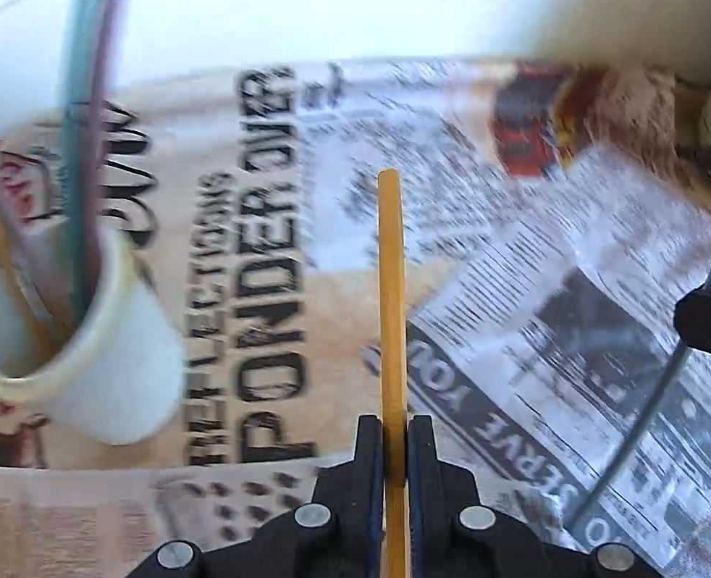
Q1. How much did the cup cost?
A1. Can't tell from the photo.

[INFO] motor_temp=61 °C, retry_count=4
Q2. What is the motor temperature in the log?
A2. 61 °C

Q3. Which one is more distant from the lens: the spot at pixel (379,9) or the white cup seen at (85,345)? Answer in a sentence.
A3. When the spot at pixel (379,9) and the white cup seen at (85,345) are compared by camera distance, the farther is the spot at pixel (379,9).

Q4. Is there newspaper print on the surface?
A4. Yes, the surface is covered with newspaper-style print.

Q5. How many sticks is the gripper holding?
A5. The gripper is holding one stick.

